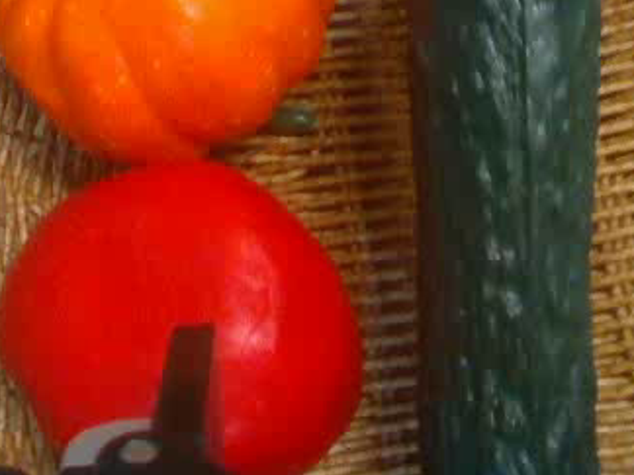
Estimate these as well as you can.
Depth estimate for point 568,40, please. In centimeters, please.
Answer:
23.4 cm
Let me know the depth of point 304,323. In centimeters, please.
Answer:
23.9 cm
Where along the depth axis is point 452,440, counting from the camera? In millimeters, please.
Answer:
242 mm
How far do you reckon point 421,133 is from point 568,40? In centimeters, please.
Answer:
3.5 cm
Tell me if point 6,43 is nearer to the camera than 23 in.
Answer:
yes
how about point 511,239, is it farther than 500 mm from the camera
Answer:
no
